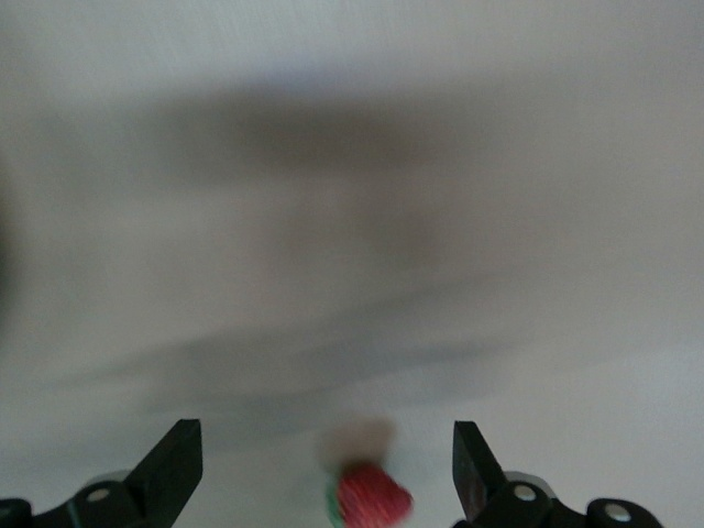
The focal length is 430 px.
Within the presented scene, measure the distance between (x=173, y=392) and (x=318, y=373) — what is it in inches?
2.36

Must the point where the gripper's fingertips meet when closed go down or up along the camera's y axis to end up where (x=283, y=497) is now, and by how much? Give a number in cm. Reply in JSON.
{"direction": "down", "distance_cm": 5.1}

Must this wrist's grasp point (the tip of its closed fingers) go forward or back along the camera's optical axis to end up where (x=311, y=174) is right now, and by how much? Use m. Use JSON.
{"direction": "back", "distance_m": 0.024}

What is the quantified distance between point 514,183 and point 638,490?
7.85 inches

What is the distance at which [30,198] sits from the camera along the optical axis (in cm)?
13.5

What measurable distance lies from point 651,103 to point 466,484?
0.137m

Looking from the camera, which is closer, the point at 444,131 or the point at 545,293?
the point at 444,131

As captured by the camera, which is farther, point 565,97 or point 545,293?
point 545,293

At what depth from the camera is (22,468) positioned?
0.607 feet

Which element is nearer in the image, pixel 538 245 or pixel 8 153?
pixel 8 153

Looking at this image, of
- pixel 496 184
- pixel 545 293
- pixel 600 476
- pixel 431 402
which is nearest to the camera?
pixel 496 184

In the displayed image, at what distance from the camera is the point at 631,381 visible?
0.195m

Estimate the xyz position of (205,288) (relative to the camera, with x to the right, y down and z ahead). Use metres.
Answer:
(-0.055, 0.007, 0.155)

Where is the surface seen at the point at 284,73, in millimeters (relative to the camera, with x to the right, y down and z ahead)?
(-21, -58, 126)

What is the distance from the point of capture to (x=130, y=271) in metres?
0.149

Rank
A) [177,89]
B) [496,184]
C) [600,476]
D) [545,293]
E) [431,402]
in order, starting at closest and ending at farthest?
[177,89] → [496,184] → [545,293] → [431,402] → [600,476]

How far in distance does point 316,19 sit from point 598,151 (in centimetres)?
10.3

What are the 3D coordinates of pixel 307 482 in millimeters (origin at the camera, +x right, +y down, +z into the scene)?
(-23, 104, 206)

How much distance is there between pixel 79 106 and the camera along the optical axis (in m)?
0.125

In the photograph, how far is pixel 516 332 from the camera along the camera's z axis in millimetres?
177

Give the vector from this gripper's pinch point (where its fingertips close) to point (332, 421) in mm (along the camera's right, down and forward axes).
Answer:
(0, 6, 25)

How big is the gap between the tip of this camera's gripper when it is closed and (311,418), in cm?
2.5

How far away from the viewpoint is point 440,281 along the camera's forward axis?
162 millimetres

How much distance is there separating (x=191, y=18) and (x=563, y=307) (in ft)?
0.544

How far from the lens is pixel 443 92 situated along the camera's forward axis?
0.435 ft

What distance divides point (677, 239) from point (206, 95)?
178 millimetres

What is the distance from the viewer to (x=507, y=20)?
0.125m
